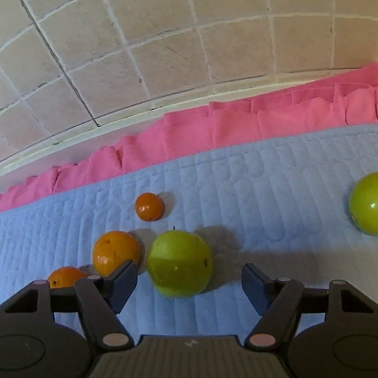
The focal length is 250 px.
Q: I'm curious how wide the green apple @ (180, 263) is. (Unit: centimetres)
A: 4.7cm
